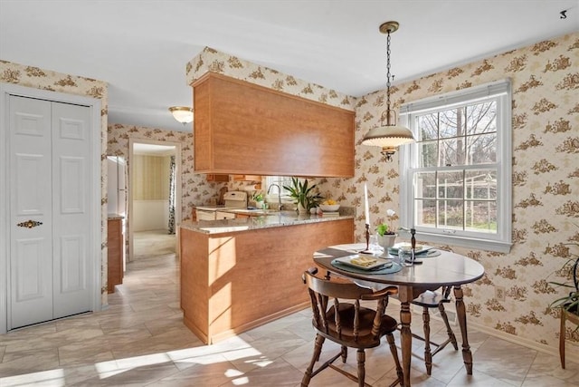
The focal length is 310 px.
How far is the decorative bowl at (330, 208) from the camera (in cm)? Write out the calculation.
Endpoints: (319, 207), (339, 208)
Physical span ~ 26.8 cm
Apparent span = sqrt((339 - 319)**2 + (208 - 207)**2) = 20 px
Depth = focal length * physical span / apparent span = 310 * 26.8 / 20 = 415.4 cm
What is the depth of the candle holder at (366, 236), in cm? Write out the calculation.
Endpoints: (365, 223), (366, 253)
Physical span ~ 24.0 cm
Apparent span = sqrt((366 - 365)**2 + (253 - 223)**2) = 30 px
Depth = focal length * physical span / apparent span = 310 * 24.0 / 30 = 248.0 cm
